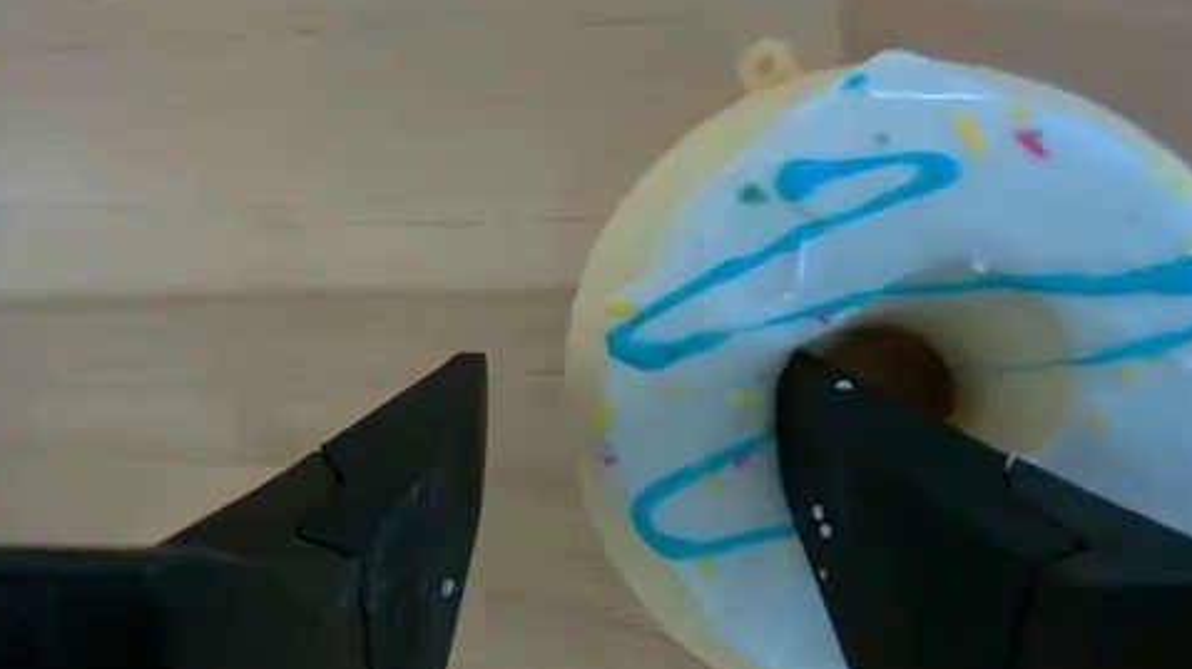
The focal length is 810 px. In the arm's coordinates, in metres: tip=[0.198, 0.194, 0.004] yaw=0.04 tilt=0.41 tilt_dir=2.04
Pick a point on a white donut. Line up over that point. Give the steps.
White donut: pixel (944, 364)
Where the gripper would land: (606, 387)
Offset right in the image ≈ 0.047 m
Offset up in the image ≈ 0.003 m
Image right, in the arm's axes = (cos(yaw), sin(yaw)) = (cos(0.04), sin(0.04)) = (0.999, 0.040)
Image up, in the arm's axes = (-sin(yaw), cos(yaw)) = (-0.040, 0.999)
Move = offset right * image right + offset up * image up = 0.047 * (0.999, 0.040) + 0.003 * (-0.040, 0.999) = (0.047, 0.005) m
Target = tip + move = (0.198, 0.194) + (0.047, 0.005) = (0.245, 0.199) m
Distance to move = sqrt(0.047^2 + 0.005^2) = 0.047 m
Lined up before the move (within 0.02 m)? 0.047 >= 0.02, so no
